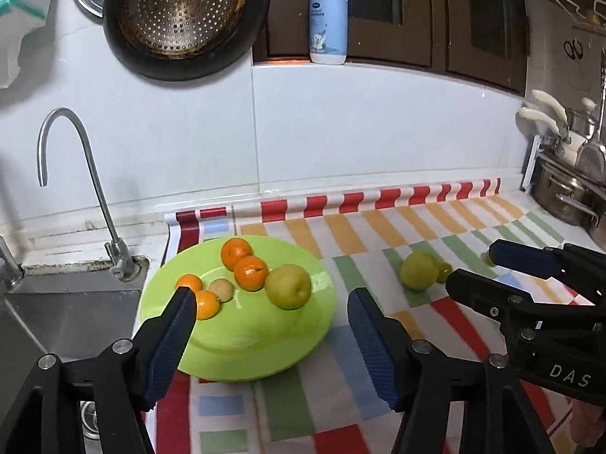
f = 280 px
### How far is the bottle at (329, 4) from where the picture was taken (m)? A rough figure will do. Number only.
0.32

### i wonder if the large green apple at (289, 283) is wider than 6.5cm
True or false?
False.

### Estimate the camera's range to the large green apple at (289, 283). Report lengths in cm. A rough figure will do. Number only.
28

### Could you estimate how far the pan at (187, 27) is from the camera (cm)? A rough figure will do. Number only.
28

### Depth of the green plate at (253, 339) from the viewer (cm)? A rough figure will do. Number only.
27

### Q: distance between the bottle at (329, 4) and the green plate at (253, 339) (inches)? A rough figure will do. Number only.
18

